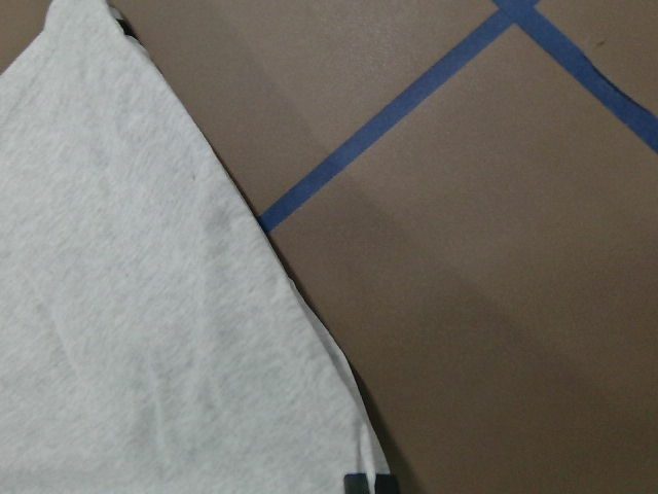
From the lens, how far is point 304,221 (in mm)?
228

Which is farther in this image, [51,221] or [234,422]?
[51,221]

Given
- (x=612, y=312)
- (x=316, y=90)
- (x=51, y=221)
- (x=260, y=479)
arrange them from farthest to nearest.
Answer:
(x=51, y=221) > (x=316, y=90) > (x=260, y=479) > (x=612, y=312)

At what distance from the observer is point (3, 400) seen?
0.266m

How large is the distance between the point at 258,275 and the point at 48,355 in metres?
0.135

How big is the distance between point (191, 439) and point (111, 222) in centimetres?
12.2

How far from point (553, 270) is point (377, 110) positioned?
106mm

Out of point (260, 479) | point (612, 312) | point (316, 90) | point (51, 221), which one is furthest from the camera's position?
point (51, 221)

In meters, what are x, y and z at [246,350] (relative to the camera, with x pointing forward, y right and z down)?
(0.224, -0.040, 0.049)

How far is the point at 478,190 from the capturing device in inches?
8.14

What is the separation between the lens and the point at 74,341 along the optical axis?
257mm

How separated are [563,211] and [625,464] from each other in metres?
0.098

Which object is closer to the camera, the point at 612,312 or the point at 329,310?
the point at 612,312

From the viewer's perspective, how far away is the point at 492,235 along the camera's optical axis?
202 mm

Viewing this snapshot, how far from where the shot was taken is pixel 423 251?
0.688ft

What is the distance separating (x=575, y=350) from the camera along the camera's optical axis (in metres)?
0.186

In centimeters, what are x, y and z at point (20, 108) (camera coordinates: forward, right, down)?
(29.4, -19.3, -8.5)

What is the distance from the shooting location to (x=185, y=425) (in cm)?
23.0

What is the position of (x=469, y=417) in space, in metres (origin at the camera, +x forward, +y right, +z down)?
(0.194, 0.057, 0.070)

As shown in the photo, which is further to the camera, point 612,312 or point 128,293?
point 128,293

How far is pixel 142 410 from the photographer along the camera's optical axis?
0.783 ft

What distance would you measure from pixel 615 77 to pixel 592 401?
0.132 meters

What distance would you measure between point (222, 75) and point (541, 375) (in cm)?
21.2
